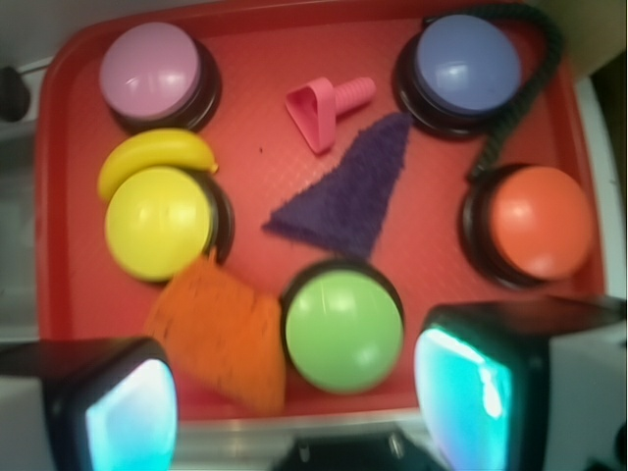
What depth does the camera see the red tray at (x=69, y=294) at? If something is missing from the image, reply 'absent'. Close to 23.2cm.
